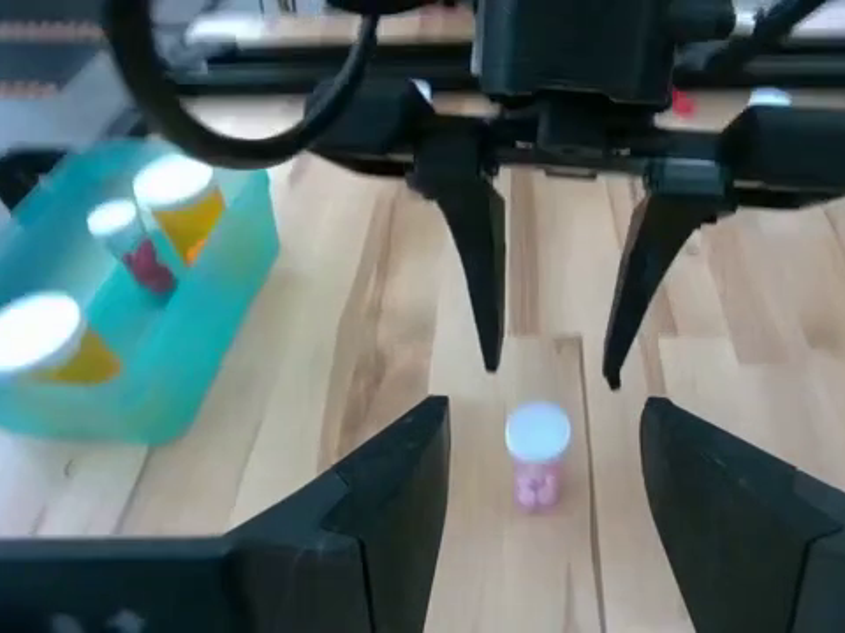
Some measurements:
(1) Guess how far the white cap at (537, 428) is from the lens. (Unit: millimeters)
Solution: From the viewpoint of this photo, the white cap at (537, 428) is 231 mm away.
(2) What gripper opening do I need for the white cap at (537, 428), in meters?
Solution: A grasp on the white cap at (537, 428) requires a jaw opening of about 0.025 m.
